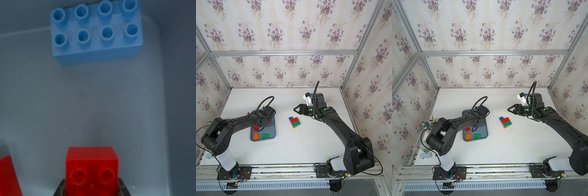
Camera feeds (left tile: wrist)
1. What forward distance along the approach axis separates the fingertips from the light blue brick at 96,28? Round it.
Estimated 4 centimetres.
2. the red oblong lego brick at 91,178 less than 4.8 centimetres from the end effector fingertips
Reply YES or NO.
YES.
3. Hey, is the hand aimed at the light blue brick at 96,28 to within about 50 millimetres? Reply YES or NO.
NO.
